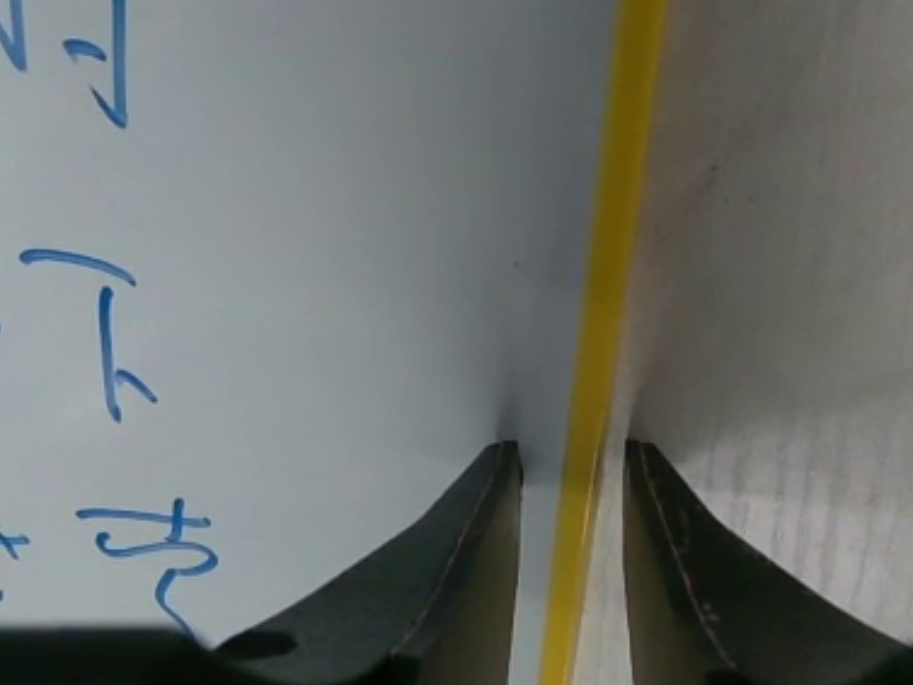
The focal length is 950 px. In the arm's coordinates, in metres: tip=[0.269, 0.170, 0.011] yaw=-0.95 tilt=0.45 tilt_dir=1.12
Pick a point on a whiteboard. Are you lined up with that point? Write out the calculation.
Whiteboard: at (202, 68)
Spot straight below the gripper: (573, 451)
Gap right in the picture: about -0.054 m
Gap up in the picture: about 0.058 m
Picture right, in the arm's axes = (cos(yaw), sin(yaw)) = (cos(-0.95), sin(-0.95)) = (0.582, -0.813)
Picture up, in the arm's axes = (-sin(yaw), cos(yaw)) = (0.813, 0.582)
Move = gap right * picture right + gap up * picture up = -0.054 * (0.582, -0.813) + 0.058 * (0.813, 0.582) = (0.016, 0.078) m
Target = tip + move = (0.269, 0.170) + (0.016, 0.078) = (0.285, 0.248) m
Length of the move = sqrt(0.016^2 + 0.078^2) = 0.080 m
Lined up (within 0.02 m)? 0.080 >= 0.02, so no
